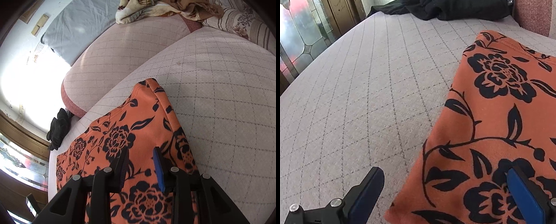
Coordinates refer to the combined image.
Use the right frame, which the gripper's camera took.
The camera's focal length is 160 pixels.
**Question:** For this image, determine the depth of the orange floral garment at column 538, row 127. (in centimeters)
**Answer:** Approximately 11.7 cm.

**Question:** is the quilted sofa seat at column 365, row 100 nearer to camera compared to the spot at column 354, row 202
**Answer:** No.

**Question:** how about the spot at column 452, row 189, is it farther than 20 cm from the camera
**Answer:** No.

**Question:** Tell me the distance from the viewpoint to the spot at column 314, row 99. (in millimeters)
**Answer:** Approximately 234 mm.

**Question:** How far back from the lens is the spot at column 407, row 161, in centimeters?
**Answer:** Approximately 13.1 cm.

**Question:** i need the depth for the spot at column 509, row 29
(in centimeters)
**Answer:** Approximately 28.3 cm.

